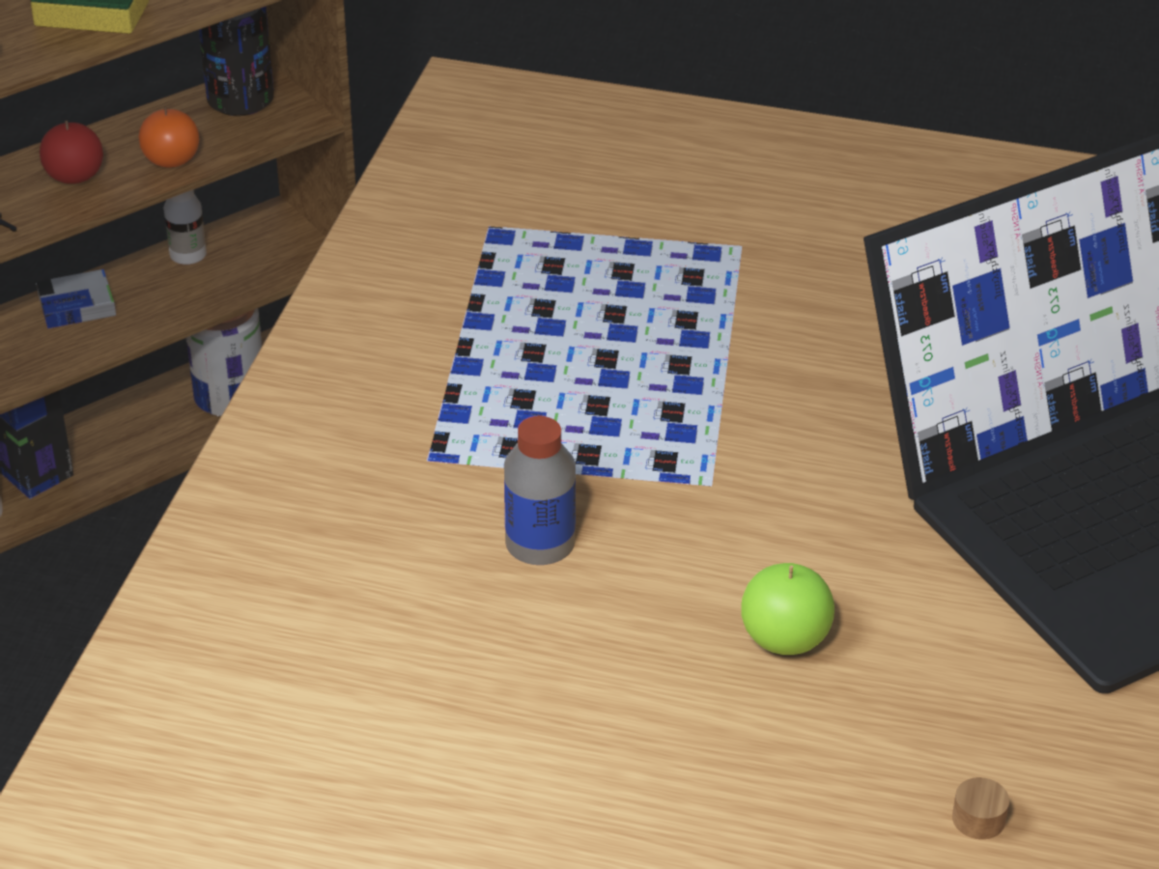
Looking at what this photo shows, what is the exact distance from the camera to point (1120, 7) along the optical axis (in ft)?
12.106

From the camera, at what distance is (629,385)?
1840mm

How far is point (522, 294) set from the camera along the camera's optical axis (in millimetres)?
1926

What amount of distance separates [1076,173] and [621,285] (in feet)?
1.269

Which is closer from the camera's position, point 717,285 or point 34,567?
point 717,285

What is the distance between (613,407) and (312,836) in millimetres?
459

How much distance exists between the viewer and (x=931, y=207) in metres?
2.022

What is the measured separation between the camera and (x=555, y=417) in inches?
71.31

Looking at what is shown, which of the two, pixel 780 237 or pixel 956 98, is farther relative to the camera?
pixel 956 98

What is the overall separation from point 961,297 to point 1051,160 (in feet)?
1.353

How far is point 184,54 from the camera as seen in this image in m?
3.570

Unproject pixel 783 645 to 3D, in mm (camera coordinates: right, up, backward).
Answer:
(135, -140, -1597)

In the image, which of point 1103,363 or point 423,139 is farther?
point 423,139

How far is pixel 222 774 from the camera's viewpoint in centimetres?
154.2

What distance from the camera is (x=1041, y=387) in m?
1.759

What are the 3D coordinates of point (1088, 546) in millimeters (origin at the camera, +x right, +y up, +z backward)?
(357, -78, -1690)

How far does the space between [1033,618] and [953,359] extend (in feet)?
0.656
